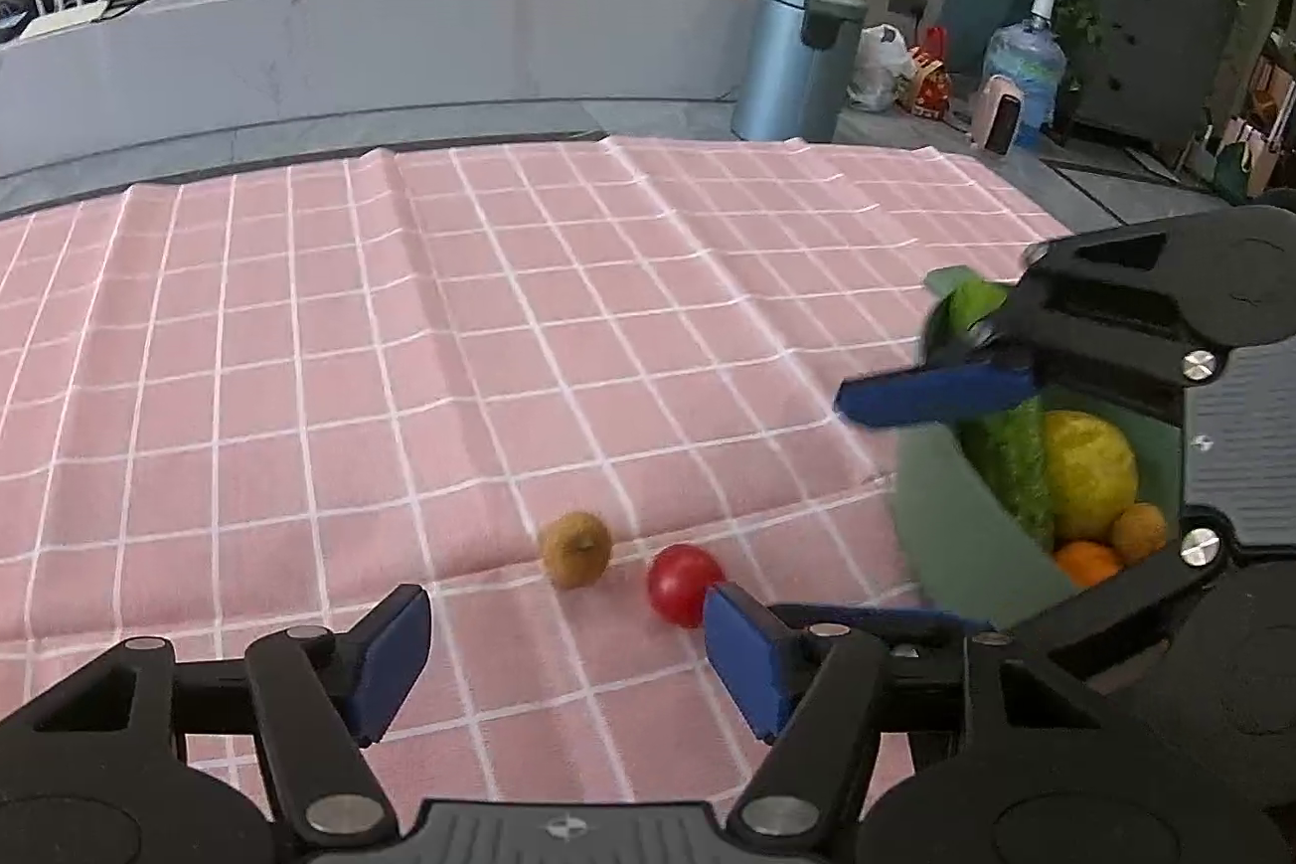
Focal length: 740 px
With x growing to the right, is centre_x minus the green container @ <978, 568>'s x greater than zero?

no

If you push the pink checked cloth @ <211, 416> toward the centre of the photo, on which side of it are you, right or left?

left

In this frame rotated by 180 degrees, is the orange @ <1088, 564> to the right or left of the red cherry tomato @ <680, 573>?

left

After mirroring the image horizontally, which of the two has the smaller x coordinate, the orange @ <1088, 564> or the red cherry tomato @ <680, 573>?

the orange

